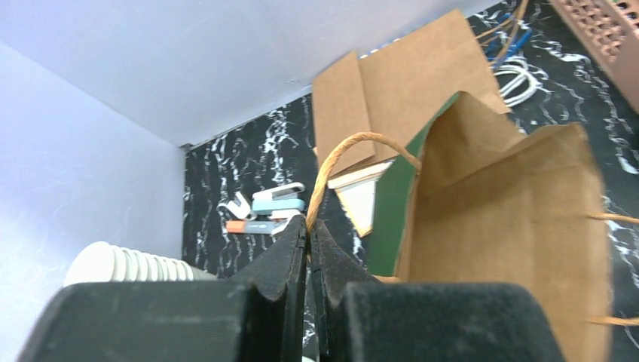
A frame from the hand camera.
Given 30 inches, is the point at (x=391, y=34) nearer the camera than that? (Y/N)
Y
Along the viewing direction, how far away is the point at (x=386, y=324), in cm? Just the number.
3.0
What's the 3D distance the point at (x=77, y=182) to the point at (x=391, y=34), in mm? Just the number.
646
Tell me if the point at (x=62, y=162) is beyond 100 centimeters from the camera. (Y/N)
N
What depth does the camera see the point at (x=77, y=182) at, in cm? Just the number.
57.7
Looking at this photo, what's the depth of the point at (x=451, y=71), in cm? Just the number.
52.1
